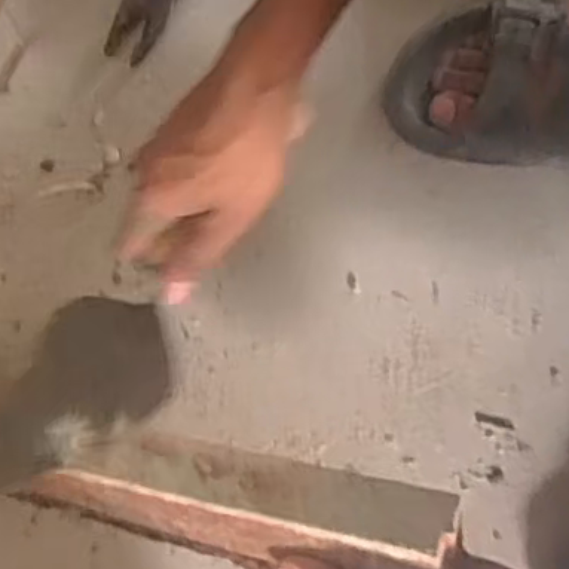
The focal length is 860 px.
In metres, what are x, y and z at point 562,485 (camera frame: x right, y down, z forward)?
(0.175, 0.126, 0.570)

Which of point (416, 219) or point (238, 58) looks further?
point (416, 219)

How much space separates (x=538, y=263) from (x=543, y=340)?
51mm

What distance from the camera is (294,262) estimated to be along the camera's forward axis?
0.58 meters

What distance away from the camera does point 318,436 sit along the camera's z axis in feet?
1.88

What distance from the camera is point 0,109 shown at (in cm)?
58.8

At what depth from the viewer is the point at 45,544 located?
1.824 ft

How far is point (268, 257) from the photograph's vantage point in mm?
579

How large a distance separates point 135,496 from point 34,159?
25.5cm

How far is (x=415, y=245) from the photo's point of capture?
0.59 metres

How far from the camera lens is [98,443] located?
459 mm

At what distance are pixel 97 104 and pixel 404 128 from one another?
8.40 inches

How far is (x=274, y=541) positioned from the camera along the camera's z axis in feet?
1.43

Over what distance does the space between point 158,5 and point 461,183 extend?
0.24 metres

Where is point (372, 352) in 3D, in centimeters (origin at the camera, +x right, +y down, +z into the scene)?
(5.8, 4.5, 58.3)

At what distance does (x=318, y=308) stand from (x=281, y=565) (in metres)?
0.19

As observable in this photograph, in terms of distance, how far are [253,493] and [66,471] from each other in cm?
10.3

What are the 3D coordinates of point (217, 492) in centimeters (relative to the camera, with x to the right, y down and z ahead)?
(-3.4, 10.3, 43.6)

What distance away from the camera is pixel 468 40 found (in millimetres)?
581

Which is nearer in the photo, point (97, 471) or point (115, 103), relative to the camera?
point (97, 471)
